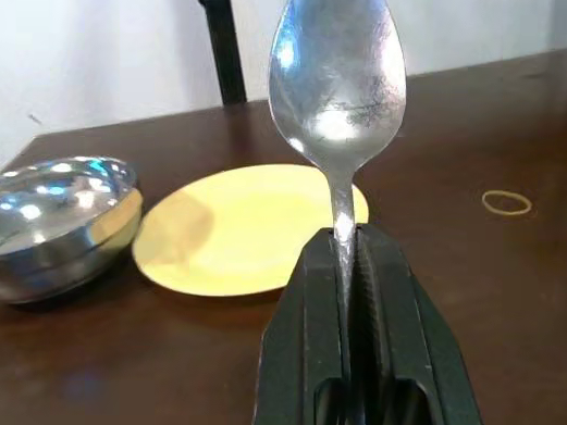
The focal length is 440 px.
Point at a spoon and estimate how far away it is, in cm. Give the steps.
Position in the image: (336, 80)
Edges: (281, 134), (395, 134)
Size in pixels = 395 − 281 = 114 px
Physical size ≈ 3.3 cm
Depth = focal length × physical size / size in pixels = 440 × 3.3 / 114 = 12.7 cm
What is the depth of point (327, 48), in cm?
12.5
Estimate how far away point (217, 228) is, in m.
0.392
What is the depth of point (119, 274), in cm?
36.6
